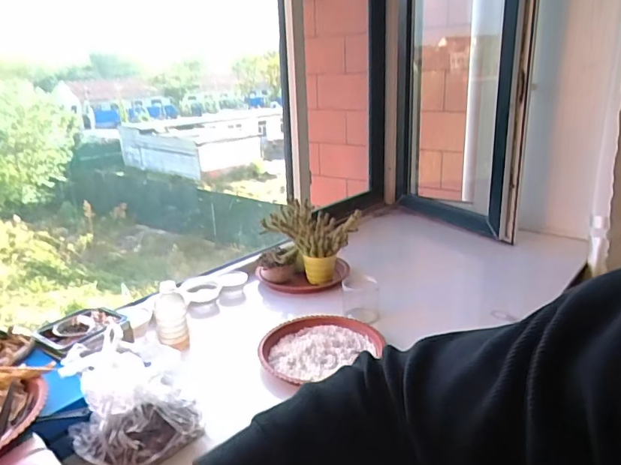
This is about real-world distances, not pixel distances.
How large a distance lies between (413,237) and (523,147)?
41.6 centimetres

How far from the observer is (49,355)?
88.4 centimetres

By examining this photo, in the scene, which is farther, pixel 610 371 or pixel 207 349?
pixel 207 349

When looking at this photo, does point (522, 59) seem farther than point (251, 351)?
Yes

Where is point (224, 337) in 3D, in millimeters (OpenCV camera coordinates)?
(-204, 249, 1206)

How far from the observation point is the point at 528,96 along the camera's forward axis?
1426 mm

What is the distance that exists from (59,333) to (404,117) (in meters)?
1.508

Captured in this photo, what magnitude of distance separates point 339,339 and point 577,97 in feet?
3.265

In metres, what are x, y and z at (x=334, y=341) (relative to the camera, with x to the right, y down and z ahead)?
(0.049, 0.223, 1.037)

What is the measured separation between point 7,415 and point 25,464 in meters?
0.090

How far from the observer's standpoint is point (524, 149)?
1493 millimetres

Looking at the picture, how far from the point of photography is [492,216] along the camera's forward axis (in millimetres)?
1523

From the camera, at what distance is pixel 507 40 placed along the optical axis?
1.313 meters

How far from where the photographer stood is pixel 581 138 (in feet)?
4.874

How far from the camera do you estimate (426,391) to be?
1.053ft

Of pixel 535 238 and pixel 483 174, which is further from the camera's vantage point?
pixel 483 174

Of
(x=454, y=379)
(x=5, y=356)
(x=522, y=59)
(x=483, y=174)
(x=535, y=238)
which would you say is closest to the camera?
(x=454, y=379)

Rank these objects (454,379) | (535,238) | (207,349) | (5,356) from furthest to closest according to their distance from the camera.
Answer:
(535,238), (207,349), (5,356), (454,379)

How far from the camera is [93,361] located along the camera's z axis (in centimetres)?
77.9

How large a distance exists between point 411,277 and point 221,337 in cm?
55.5

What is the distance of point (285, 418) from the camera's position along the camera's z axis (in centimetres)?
34.7

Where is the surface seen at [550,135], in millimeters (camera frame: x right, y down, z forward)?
(718, -291, 1519)

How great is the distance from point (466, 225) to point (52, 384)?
1282 millimetres
